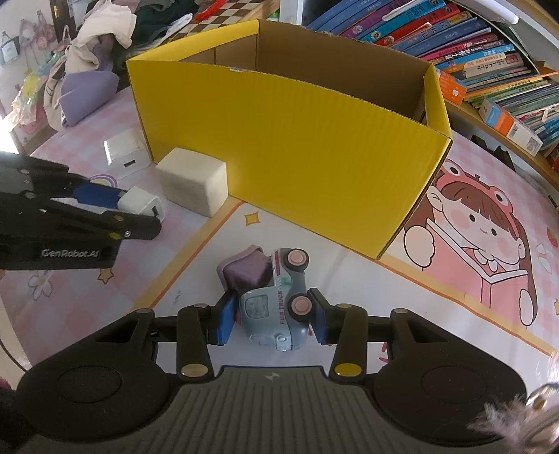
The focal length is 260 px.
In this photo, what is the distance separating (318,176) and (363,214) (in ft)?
0.130

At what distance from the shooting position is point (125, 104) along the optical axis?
13.42 inches

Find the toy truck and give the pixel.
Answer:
(275,300)

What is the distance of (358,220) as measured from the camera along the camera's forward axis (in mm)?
173

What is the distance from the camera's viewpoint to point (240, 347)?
15.5cm

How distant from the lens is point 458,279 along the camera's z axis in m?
0.187

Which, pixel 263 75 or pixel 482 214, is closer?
pixel 263 75

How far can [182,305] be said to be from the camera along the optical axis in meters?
0.169

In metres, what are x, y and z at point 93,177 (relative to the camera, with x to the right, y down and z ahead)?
(-0.199, -0.062, 0.241)

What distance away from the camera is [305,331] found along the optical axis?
115 mm

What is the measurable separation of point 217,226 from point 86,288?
123mm

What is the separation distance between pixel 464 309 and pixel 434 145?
0.498 ft

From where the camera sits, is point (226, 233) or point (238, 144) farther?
point (226, 233)

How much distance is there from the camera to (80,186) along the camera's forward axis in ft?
0.526

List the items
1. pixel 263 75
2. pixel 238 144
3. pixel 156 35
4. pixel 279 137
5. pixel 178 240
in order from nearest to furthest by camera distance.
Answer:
pixel 263 75, pixel 279 137, pixel 238 144, pixel 178 240, pixel 156 35

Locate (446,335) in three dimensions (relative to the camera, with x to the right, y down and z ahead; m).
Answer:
(0.055, 0.032, 0.063)

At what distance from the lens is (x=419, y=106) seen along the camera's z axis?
229mm

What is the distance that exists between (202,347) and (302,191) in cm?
13.4
